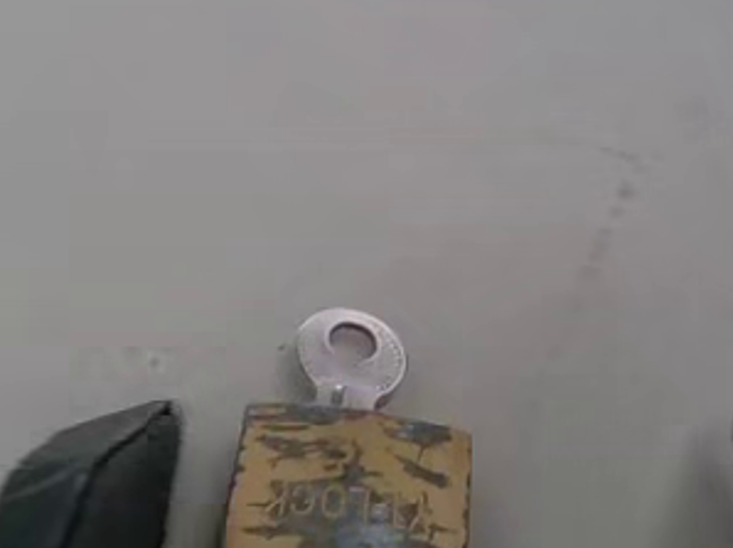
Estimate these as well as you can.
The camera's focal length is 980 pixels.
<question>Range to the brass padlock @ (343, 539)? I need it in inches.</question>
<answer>3</answer>
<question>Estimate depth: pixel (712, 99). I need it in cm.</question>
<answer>15</answer>
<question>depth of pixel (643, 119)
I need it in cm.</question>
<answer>14</answer>
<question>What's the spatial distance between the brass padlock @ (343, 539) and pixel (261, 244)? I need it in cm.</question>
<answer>4</answer>
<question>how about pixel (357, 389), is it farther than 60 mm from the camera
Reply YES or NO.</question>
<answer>YES.</answer>
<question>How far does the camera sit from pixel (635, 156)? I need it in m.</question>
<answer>0.14</answer>
